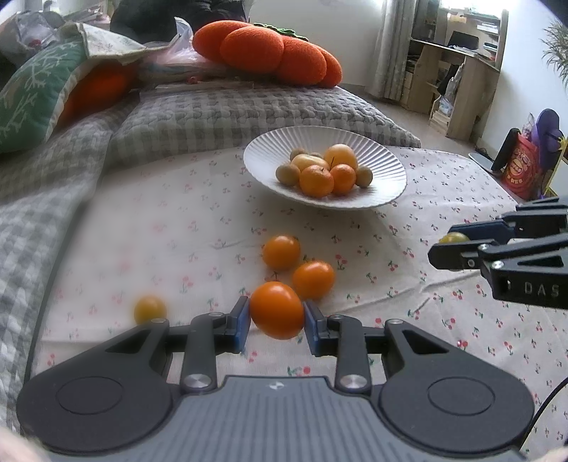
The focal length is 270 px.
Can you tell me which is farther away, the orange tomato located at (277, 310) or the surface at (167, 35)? the surface at (167, 35)
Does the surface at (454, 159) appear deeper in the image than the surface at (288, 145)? yes
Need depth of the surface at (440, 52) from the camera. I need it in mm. 1557 mm
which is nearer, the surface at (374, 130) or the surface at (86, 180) the surface at (86, 180)
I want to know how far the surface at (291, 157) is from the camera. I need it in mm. 346 mm
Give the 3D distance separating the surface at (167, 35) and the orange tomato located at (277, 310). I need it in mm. 1191 mm
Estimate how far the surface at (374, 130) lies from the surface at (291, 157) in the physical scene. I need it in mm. 221 mm
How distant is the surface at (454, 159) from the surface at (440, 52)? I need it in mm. 2157 mm
